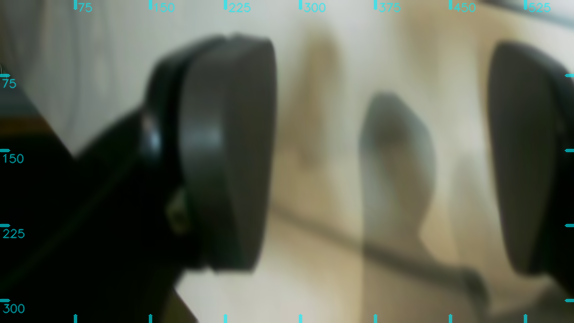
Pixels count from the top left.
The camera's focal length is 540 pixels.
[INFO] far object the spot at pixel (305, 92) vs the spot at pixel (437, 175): the spot at pixel (305, 92)
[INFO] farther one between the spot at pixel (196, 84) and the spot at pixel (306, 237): the spot at pixel (306, 237)
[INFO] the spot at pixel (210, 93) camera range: 8.8 centimeters
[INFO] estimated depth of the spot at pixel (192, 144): 8.6 centimeters
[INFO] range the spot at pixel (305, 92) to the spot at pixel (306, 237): 5.2 centimeters
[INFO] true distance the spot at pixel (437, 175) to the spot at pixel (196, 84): 8.4 centimeters
